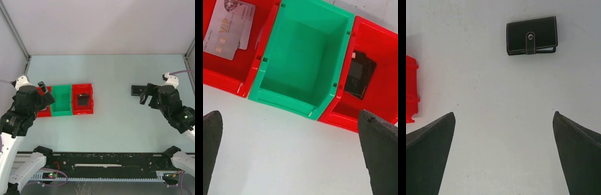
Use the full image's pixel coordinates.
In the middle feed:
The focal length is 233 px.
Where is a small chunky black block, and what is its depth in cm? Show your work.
Position in the image: (360, 73)
Edge pixels: (351, 94), (365, 55)
Size in pixels = sqrt((365 - 351)^2 + (94 - 55)^2) = 41 px
Physical size ≈ 8.3 cm
Depth = focal length * physical size / size in pixels = 233 * 8.3 / 41 = 47.2 cm
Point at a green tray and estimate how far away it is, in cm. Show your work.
Position in the image: (275, 73)
Edge pixels: (286, 110), (324, 1)
Size in pixels = sqrt((324 - 286)^2 + (110 - 1)^2) = 115 px
Physical size ≈ 18.9 cm
Depth = focal length * physical size / size in pixels = 233 * 18.9 / 115 = 38.3 cm
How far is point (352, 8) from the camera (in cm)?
47.1
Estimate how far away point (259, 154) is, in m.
0.392
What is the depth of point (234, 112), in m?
0.390
